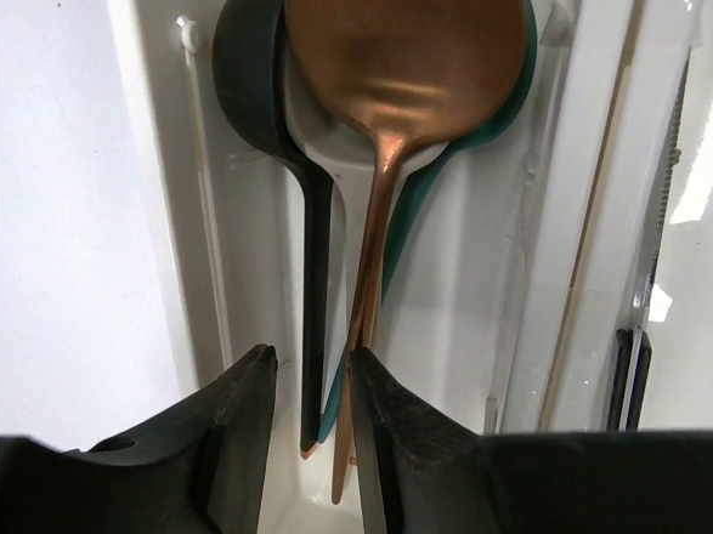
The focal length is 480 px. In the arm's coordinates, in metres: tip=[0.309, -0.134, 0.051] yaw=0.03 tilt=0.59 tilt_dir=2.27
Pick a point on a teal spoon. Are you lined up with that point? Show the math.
Teal spoon: pixel (419, 182)
Spot straight below the gripper: (340, 312)
Error right in the image ≈ 0.027 m
Error up in the image ≈ 0.050 m
Image right, in the arm's axes = (cos(yaw), sin(yaw)) = (cos(0.03), sin(0.03)) = (1.000, 0.030)
Image up, in the arm's axes = (-sin(yaw), cos(yaw)) = (-0.030, 1.000)
Move = error right · image right + error up · image up = 0.027 · (1.000, 0.030) + 0.050 · (-0.030, 1.000) = (0.025, 0.051) m
Goal = tip + move = (0.309, -0.134) + (0.025, 0.051) = (0.334, -0.083) m
Distance to move = √(0.025² + 0.051²) = 0.057 m
Lined up (within 0.02 m)? 0.057 ≥ 0.02, so no
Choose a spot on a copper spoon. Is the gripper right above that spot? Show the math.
Copper spoon: pixel (414, 73)
Spot straight below the gripper: (340, 312)
Error right in the image ≈ 0.030 m
Error up in the image ≈ 0.078 m
Image right, in the arm's axes = (cos(yaw), sin(yaw)) = (cos(0.03), sin(0.03)) = (1.000, 0.030)
Image up, in the arm's axes = (-sin(yaw), cos(yaw)) = (-0.030, 1.000)
Move = error right · image right + error up · image up = 0.030 · (1.000, 0.030) + 0.078 · (-0.030, 1.000) = (0.028, 0.079) m
Goal = tip + move = (0.309, -0.134) + (0.028, 0.079) = (0.337, -0.055) m
Distance to move = √(0.028² + 0.079²) = 0.084 m
Lined up (within 0.02 m)? 0.084 ≥ 0.02, so no
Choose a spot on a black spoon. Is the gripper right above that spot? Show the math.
Black spoon: pixel (249, 37)
Spot straight below the gripper: (340, 312)
Error right in the image ≈ -0.006 m
Error up in the image ≈ 0.086 m
Image right, in the arm's axes = (cos(yaw), sin(yaw)) = (cos(0.03), sin(0.03)) = (1.000, 0.030)
Image up, in the arm's axes = (-sin(yaw), cos(yaw)) = (-0.030, 1.000)
Move = error right · image right + error up · image up = -0.006 · (1.000, 0.030) + 0.086 · (-0.030, 1.000) = (-0.009, 0.086) m
Goal = tip + move = (0.309, -0.134) + (-0.009, 0.086) = (0.300, -0.048) m
Distance to move = √((-0.009)² + 0.086²) = 0.086 m
Lined up (within 0.02 m)? 0.086 ≥ 0.02, so no
